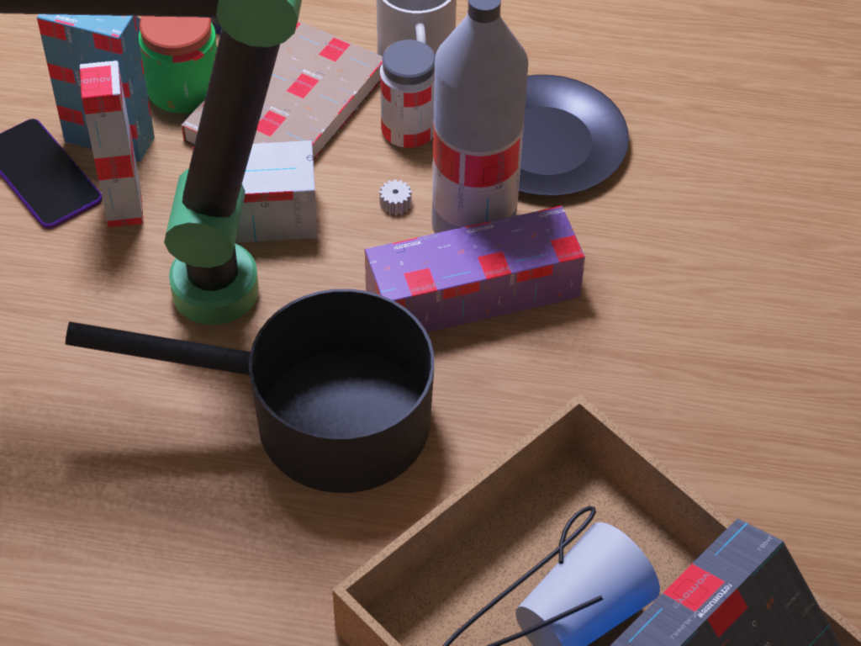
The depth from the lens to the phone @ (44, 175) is one hundred eighty-six centimetres.
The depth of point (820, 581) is one hundred fifty-nine centimetres.
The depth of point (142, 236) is one hundred eighty-two centimetres.
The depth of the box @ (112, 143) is one hundred seventy-three centimetres.
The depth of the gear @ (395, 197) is one hundred eighty-three centimetres.
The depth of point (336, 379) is one hundred seventy-one centimetres.
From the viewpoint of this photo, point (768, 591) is one hundred thirty-six centimetres away.
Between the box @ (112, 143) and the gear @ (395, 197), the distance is thirty centimetres.
